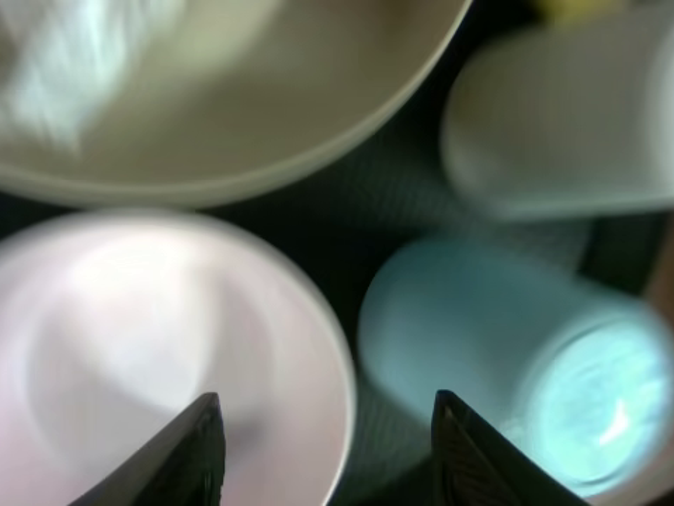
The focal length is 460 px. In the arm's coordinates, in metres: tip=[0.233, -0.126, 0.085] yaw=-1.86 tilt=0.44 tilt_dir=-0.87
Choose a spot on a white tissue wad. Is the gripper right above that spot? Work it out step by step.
White tissue wad: pixel (56, 103)
Spot straight below the gripper: (277, 328)
Error right in the picture ~ -0.062 m
Error up in the picture ~ 0.070 m
Picture right, in the arm's axes = (cos(yaw), sin(yaw)) = (cos(-1.86), sin(-1.86)) = (-0.285, -0.958)
Picture up, in the arm's axes = (-sin(yaw), cos(yaw)) = (0.958, -0.285)
Move = error right * picture right + error up * picture up = -0.062 * (-0.285, -0.958) + 0.070 * (0.958, -0.285) = (0.085, 0.039) m
New position = tip + move = (0.233, -0.126) + (0.085, 0.039) = (0.318, -0.087) m
Length of the move = sqrt(0.085**2 + 0.039**2) = 0.094 m
Lined up (within 0.02 m)? 0.094 >= 0.02, so no
